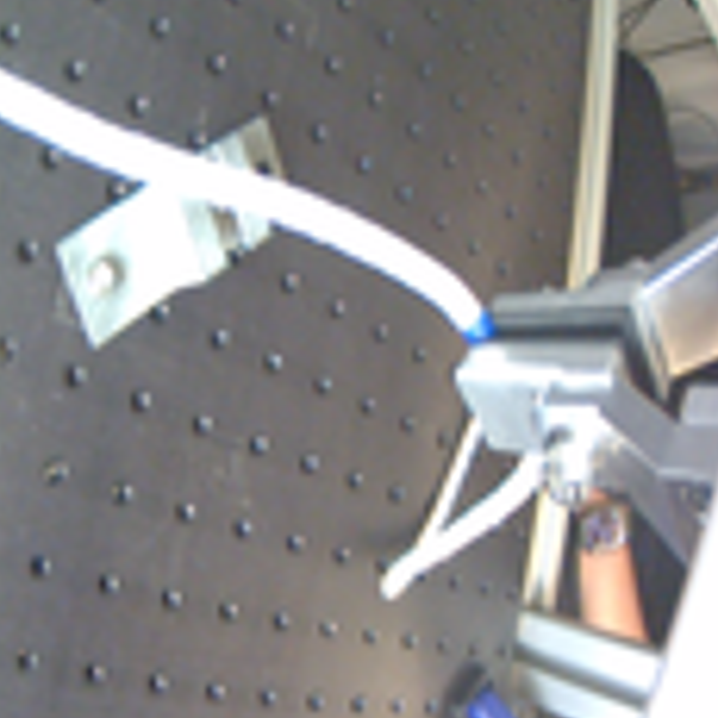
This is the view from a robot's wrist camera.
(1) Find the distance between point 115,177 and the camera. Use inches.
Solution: Maybe 8.5 inches.
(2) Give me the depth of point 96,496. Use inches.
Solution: That's 8.4 inches.
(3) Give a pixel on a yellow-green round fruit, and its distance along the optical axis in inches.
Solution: I can't see the yellow-green round fruit here.
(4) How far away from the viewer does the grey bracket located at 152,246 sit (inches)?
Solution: The grey bracket located at 152,246 sits about 8.7 inches away.
